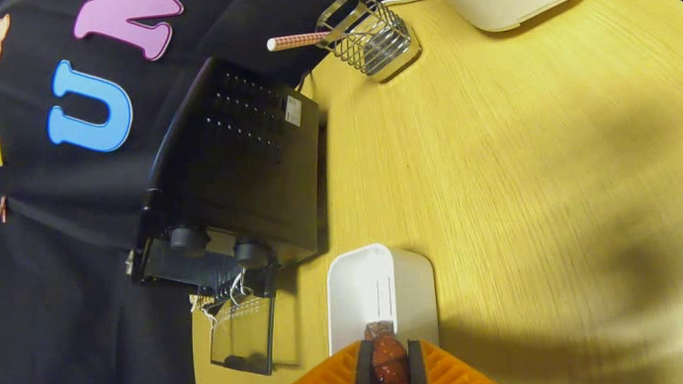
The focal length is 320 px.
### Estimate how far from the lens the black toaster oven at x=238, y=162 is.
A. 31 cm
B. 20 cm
A.

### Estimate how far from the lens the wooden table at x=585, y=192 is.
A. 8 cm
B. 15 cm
B.

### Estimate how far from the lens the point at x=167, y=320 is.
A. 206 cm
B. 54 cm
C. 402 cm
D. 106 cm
D.

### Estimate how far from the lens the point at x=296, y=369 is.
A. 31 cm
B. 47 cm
A.

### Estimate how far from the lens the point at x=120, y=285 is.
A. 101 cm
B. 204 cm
A.

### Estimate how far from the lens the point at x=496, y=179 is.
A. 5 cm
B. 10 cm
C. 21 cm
C.

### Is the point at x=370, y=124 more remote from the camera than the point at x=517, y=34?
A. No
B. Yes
B.

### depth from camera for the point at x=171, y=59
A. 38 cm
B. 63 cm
B.

